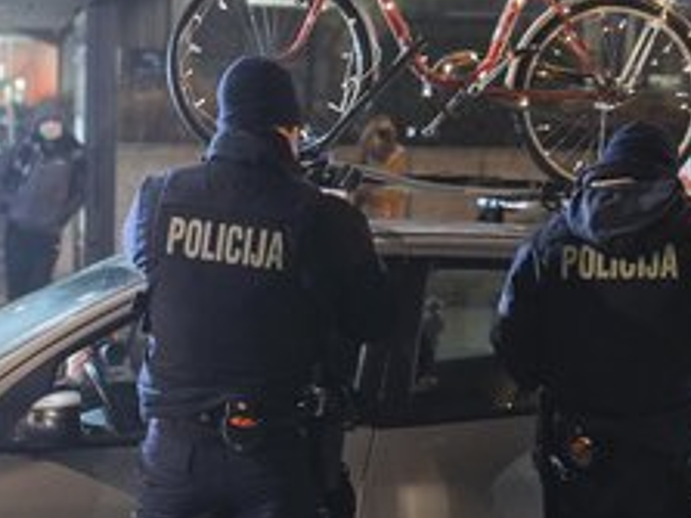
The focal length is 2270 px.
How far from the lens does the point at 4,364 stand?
6.15 m

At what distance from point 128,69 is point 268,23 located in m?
12.6

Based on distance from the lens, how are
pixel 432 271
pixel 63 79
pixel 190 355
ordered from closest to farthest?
1. pixel 190 355
2. pixel 432 271
3. pixel 63 79

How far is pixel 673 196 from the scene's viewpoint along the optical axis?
223 inches

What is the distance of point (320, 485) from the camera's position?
211 inches

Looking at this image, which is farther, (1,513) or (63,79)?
(63,79)

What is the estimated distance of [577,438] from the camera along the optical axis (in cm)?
558

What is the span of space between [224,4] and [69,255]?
14617 mm

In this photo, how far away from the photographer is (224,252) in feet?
17.4

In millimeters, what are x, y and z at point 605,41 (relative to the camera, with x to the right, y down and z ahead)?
(1086, -908, 9590)

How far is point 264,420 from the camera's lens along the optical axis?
5.27 metres

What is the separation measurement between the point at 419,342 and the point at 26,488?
117 cm

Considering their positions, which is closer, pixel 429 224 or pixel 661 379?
pixel 661 379

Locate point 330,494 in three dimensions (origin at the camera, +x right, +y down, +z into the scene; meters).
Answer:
(-0.04, 0.56, 5.39)

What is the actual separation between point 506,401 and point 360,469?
1.59ft

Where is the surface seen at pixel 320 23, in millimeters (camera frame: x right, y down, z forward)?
(-107, -1008, 9725)

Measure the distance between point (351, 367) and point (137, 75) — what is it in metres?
16.5

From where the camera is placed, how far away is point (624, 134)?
572 centimetres

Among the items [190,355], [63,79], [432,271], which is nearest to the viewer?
[190,355]

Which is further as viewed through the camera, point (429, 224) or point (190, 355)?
point (429, 224)

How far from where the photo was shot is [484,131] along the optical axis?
22050 millimetres

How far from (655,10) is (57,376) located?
4.11 meters

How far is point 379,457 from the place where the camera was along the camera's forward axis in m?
6.15
